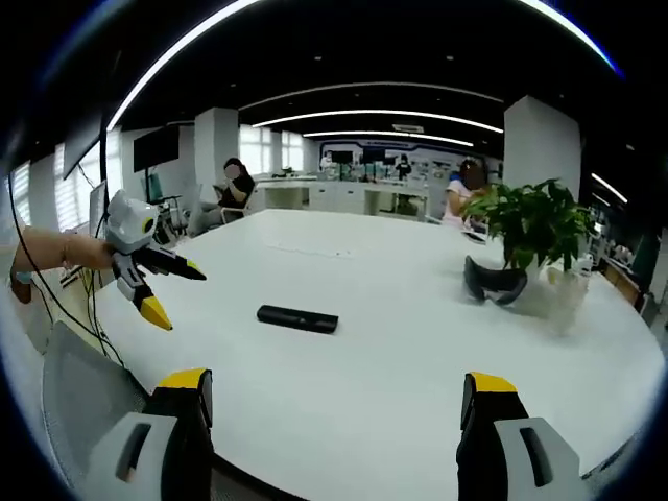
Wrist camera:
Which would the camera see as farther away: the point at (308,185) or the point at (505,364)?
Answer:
The point at (308,185), by depth.
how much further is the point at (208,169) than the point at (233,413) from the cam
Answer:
I'd say 8.0 ft.
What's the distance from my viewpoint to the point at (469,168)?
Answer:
4.7 ft or so.
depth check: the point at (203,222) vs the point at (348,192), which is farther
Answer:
The point at (348,192) is more distant.
